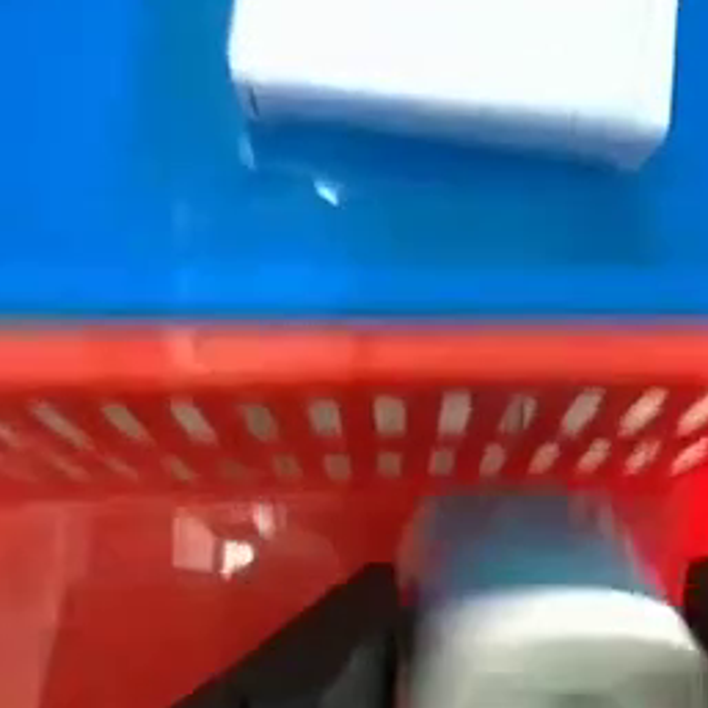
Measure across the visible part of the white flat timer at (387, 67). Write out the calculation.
Real size ≈ 6.3 cm
Edge pixels: (232, 67), (670, 67)
Apparent size = 670 - 232 = 438 px
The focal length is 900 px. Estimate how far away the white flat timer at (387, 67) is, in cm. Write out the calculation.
Depth = focal length · real size / apparent size = 900 · 6.3 / 438 = 12.9 cm
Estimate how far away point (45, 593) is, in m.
0.13
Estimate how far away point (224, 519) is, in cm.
13.3
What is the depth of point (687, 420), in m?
0.10
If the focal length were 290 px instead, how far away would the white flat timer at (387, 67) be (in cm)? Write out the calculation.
Depth = focal length · real size / apparent size = 290 · 6.3 / 438 = 4.2 cm
